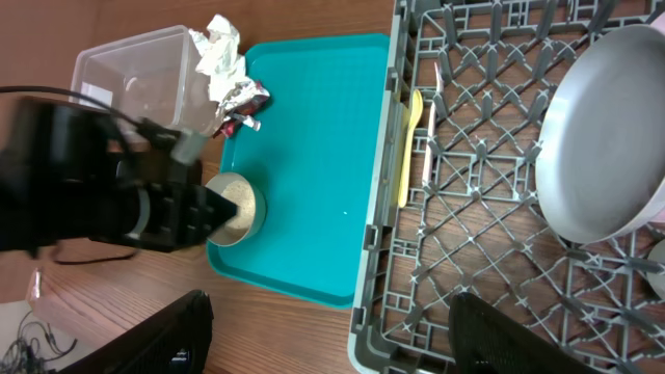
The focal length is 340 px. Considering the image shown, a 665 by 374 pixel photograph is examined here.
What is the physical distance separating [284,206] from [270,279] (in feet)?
0.40

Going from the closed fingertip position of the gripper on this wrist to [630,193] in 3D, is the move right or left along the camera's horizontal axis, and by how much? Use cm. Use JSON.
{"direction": "right", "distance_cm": 23.7}

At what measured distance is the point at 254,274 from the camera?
1.837ft

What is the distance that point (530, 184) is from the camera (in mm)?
403

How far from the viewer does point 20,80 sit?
2.437ft

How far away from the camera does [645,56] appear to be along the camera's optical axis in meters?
0.26

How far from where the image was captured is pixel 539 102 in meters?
0.37

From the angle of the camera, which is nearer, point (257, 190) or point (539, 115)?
point (539, 115)

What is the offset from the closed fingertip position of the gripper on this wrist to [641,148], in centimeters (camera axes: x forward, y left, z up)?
(16.5, -24.3, 6.4)

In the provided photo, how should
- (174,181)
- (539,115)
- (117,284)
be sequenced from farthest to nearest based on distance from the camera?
(117,284) → (539,115) → (174,181)

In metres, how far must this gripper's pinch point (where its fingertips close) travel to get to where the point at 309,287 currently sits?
0.44

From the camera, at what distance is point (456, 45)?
1.492 feet

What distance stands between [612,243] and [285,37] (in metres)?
0.56

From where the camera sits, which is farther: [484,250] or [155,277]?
[155,277]

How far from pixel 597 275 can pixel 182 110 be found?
612 millimetres

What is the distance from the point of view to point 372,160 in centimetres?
50.0

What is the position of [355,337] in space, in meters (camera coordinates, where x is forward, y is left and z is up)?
(0.379, -0.030, -0.171)

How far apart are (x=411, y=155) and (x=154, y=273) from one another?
54.5 centimetres

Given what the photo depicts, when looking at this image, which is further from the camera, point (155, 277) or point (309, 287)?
point (155, 277)

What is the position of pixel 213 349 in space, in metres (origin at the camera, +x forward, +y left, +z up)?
(0.580, 0.201, -0.285)

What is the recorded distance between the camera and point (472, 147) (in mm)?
438

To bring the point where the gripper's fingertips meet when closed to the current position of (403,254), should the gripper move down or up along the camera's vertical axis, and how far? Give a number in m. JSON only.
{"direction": "down", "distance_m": 0.057}

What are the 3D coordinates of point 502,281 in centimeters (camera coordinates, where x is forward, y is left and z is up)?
(40.4, -20.8, -11.6)

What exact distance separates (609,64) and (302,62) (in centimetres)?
41.7

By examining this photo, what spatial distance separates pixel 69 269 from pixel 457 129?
2.916ft

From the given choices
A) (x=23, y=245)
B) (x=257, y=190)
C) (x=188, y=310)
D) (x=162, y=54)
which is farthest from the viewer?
(x=162, y=54)

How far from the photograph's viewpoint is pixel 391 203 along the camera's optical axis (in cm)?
42.9
